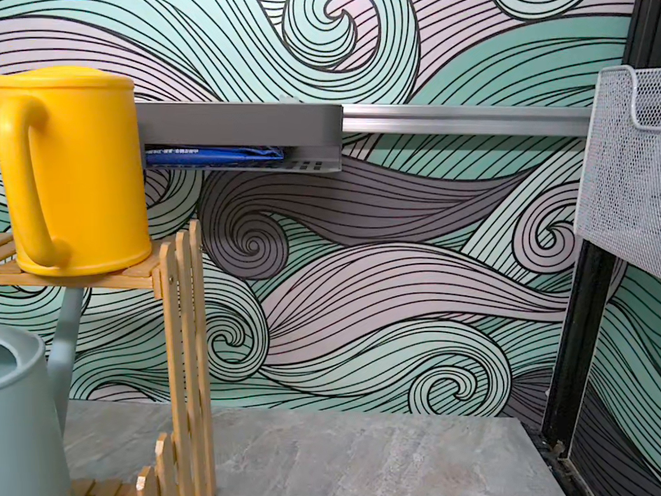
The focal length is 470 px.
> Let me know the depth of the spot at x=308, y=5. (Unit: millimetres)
599mm
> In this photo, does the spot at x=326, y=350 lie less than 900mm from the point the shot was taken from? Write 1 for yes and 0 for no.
1
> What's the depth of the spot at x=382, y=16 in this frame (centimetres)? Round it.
60cm
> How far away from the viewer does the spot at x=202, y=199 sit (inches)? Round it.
25in
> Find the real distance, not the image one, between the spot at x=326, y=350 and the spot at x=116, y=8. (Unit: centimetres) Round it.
49cm
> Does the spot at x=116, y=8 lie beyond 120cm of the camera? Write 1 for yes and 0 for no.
0
